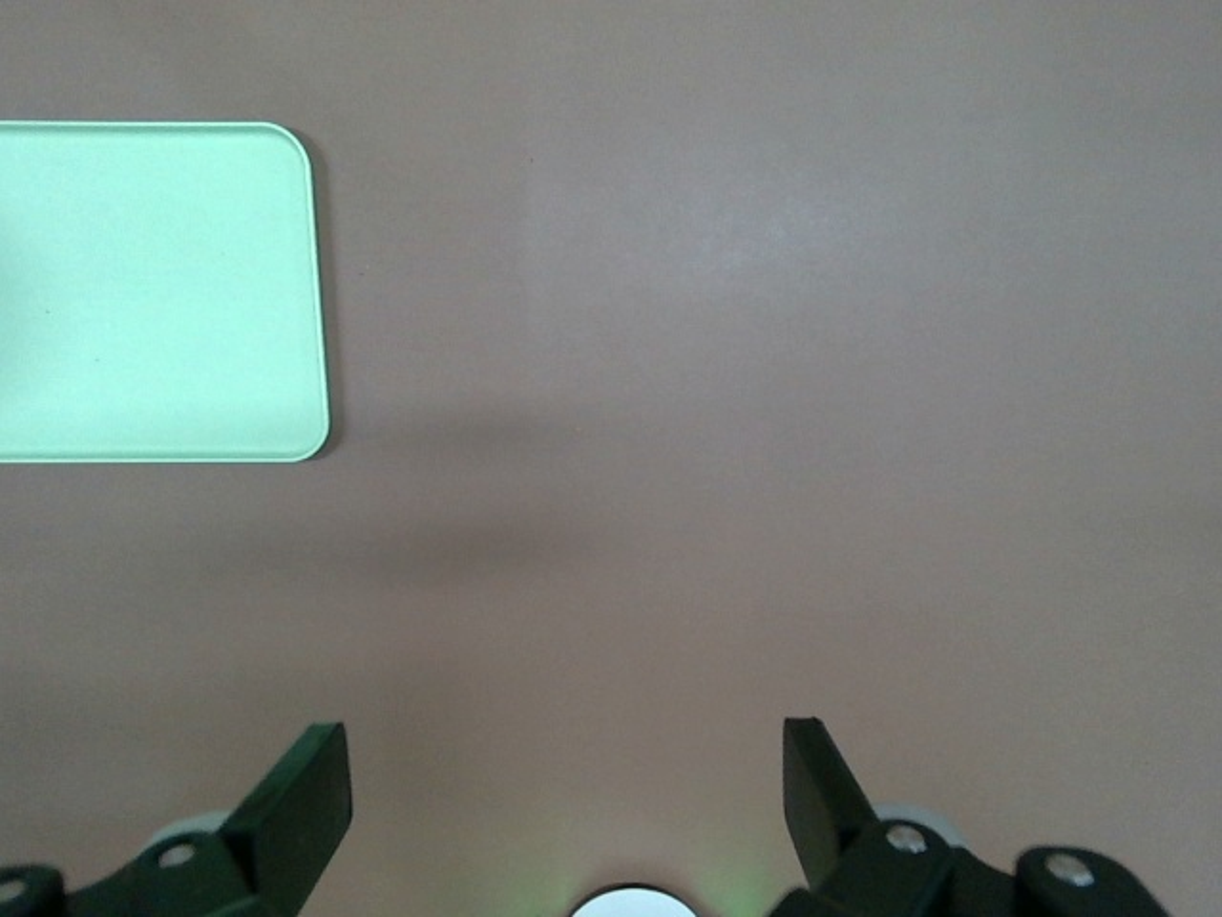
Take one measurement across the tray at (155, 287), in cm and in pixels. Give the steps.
Real size: about 26.9 cm
Edges: (165, 123), (165, 461)
Size in the image = 461 - 123 = 338 px
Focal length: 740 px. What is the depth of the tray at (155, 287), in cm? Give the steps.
Depth = focal length * real size / size in the image = 740 * 26.9 / 338 = 58.9 cm
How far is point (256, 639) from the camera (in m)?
0.65
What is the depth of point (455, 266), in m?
0.59
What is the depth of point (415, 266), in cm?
59.3
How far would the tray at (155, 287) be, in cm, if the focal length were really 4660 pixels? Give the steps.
Depth = focal length * real size / size in the image = 4660 * 26.9 / 338 = 370.9 cm
